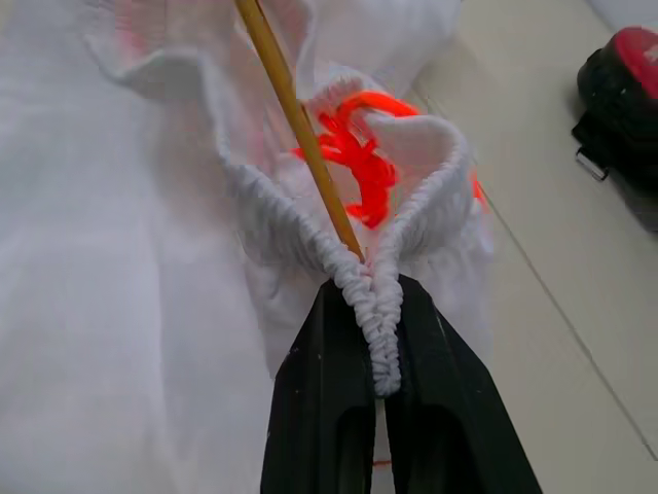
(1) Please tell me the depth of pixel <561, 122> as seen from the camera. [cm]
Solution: 39.3 centimeters
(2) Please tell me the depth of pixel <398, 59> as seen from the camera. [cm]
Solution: 29.9 centimeters
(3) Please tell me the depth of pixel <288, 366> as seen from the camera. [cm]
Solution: 6.4 centimeters
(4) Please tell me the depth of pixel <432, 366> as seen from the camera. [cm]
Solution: 6.1 centimeters
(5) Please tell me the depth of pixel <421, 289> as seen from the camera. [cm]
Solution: 7.4 centimeters
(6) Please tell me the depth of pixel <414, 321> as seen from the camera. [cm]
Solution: 6.7 centimeters
